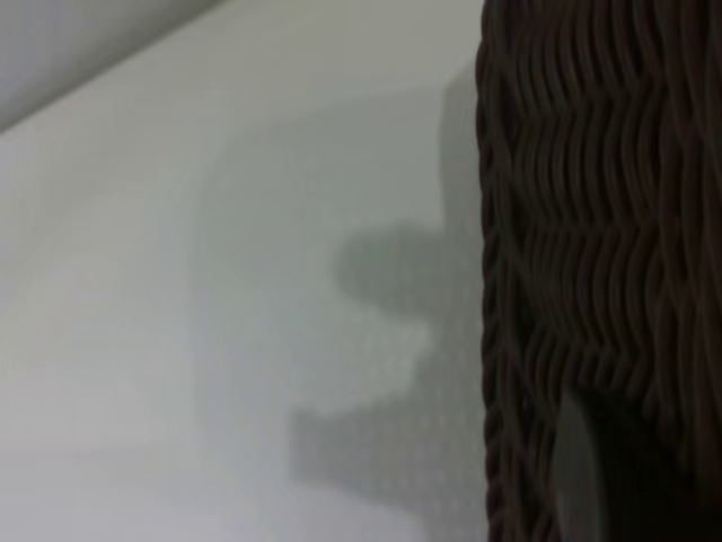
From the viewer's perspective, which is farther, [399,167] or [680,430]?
[399,167]

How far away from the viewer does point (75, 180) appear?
29.4 cm

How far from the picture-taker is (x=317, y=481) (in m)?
0.271

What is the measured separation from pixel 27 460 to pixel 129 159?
13.1 cm

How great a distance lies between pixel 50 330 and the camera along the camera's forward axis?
29.0 centimetres

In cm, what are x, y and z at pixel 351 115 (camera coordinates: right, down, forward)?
(-0.7, -6.6, 27.9)

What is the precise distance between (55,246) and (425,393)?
0.544 ft

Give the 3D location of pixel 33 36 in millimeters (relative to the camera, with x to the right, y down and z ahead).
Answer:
(-139, -101, 290)

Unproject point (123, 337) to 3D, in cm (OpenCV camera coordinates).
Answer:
(-10.1, 2.4, 28.6)

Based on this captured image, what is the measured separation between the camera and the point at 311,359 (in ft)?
0.899

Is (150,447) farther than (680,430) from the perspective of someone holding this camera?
Yes

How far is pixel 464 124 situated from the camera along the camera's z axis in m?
0.273

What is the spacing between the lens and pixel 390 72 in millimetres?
278

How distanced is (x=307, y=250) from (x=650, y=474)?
0.196m

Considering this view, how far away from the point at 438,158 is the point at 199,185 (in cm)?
9.9

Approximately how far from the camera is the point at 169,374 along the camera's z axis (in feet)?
0.925

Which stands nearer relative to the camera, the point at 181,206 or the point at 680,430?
the point at 680,430

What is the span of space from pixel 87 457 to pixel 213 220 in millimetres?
110

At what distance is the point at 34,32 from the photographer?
0.947ft

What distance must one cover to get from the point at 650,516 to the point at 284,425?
0.203 metres

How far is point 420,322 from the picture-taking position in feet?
0.883
